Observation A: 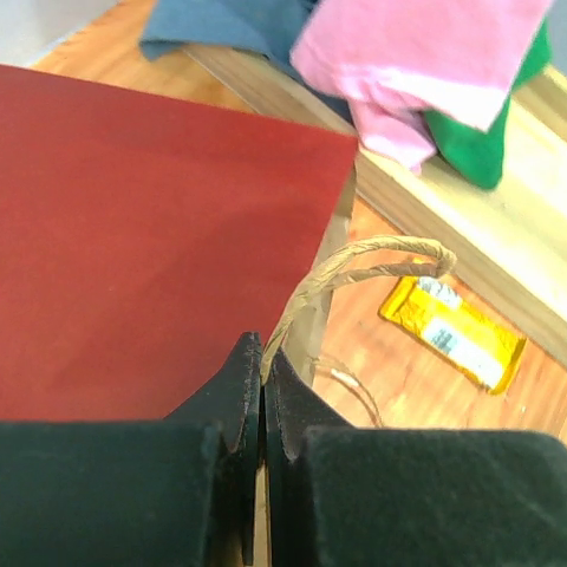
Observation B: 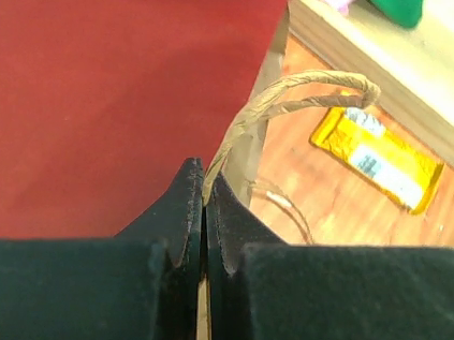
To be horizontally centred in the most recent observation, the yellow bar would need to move left.
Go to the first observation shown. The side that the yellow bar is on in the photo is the right.
